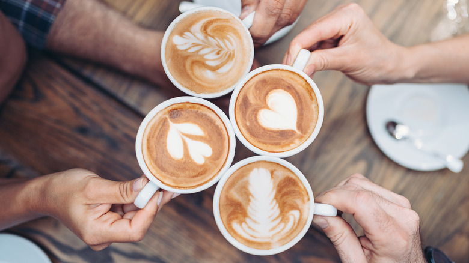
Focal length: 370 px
1. Compared to 20 centimeters, is the white coffee cup at (305, 227) wider? Return a boolean.
false
2. Let's figure out how wide the cappuccino cup at (265, 205) is.
roughly 10.1 centimeters
3. So how far away from us is the metal spoon in this picture?
roughly 45.2 centimeters
4. Distance, the white coffee cup at (305, 227) to the cappuccino cup at (265, 205)?
roughly 4.5 centimeters
5. Whats the length of the metal spoon
roughly 10.8 centimeters
